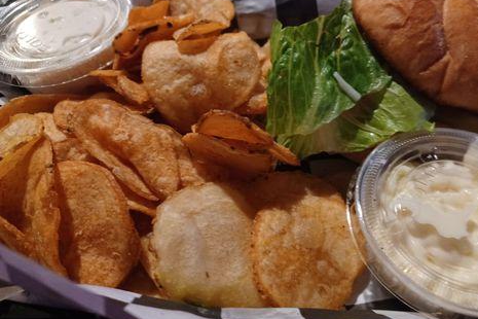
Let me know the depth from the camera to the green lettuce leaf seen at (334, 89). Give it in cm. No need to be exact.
30 cm
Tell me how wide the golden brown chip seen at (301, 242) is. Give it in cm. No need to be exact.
4 cm
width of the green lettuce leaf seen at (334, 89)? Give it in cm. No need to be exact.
7 cm
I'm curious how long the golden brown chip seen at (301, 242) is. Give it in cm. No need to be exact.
5 cm
